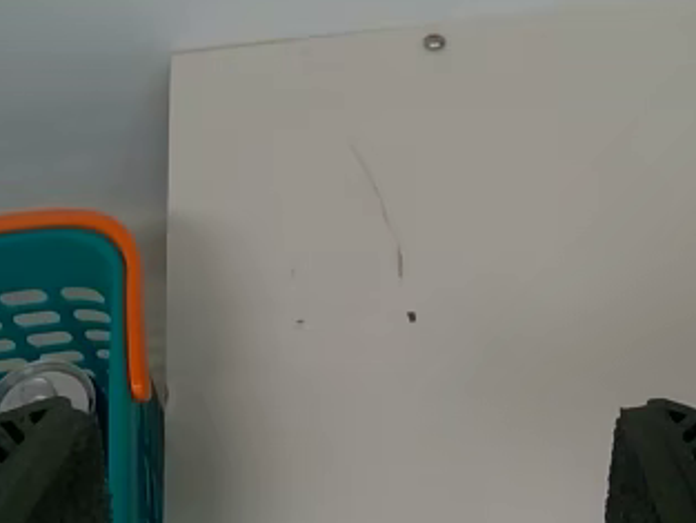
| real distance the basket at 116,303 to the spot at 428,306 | 155 mm |
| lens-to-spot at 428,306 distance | 451 mm |
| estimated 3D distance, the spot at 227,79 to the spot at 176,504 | 276 mm |
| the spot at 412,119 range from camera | 527 mm |
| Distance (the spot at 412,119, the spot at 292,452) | 221 mm |
